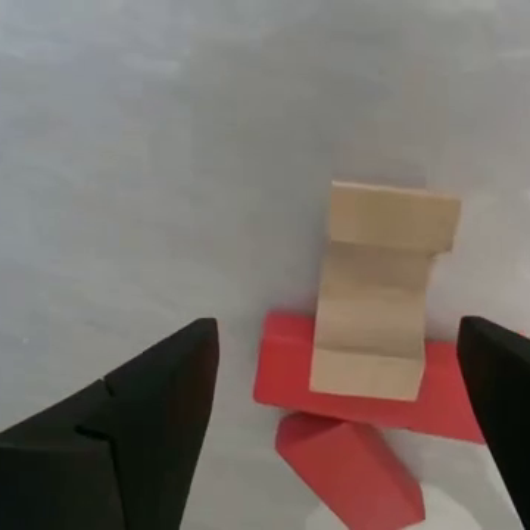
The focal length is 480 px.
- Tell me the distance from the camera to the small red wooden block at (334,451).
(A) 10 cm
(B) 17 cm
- B
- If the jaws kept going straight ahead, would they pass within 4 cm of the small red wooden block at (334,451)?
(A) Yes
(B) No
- B
